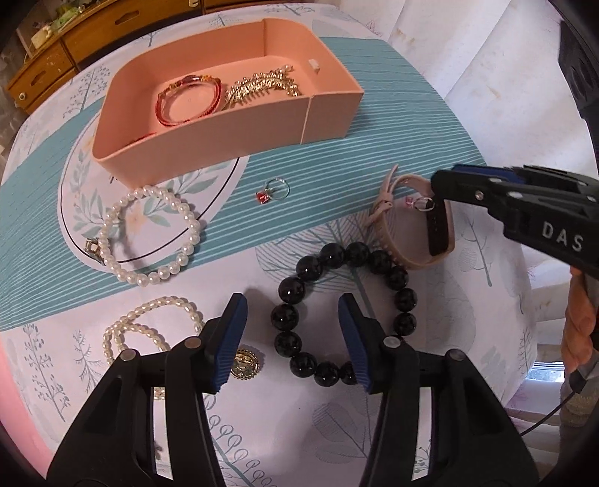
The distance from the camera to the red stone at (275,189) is 0.149 m.
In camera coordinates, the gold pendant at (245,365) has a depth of 0.116 m.
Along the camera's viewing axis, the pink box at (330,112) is 0.133 m out.
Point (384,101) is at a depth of 0.185 m.
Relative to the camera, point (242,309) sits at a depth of 0.108 m.
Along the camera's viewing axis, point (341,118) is 0.141 m out.
